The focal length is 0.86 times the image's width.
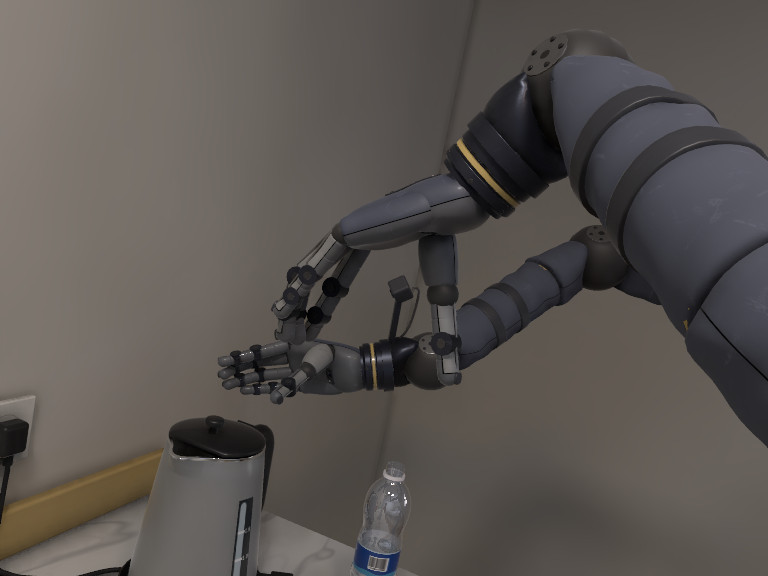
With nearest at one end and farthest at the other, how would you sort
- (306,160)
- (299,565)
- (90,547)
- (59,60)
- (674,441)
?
(59,60) → (90,547) → (299,565) → (306,160) → (674,441)

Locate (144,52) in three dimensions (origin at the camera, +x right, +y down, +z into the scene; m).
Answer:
(-0.320, -0.314, 0.891)

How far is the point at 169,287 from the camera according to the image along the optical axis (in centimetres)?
104.5

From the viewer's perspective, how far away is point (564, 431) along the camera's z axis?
1.929 metres

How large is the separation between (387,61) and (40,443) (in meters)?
1.097

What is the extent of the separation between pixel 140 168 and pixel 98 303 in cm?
19.6

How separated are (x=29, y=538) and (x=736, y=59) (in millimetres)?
1862

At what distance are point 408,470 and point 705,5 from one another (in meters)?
1.571

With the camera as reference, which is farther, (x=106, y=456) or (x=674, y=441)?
(x=674, y=441)

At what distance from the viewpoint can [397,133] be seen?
170.2 cm

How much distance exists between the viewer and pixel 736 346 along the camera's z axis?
0.225 m

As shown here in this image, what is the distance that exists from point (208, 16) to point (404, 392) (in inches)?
54.59

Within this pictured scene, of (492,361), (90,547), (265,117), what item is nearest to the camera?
(90,547)

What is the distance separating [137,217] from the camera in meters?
0.949

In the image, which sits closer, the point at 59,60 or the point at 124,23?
the point at 59,60

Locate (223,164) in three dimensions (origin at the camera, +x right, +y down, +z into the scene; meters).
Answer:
(-0.263, -0.203, 1.096)

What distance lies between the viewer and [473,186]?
41.3 centimetres

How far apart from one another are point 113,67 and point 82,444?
522 mm

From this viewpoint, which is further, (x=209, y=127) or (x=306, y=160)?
(x=306, y=160)

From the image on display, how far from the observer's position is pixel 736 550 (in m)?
1.766

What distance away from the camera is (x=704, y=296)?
24.6 cm

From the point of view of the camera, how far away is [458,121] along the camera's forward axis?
2.020 meters

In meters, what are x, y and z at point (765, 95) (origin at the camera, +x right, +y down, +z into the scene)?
(0.974, -0.492, 1.705)
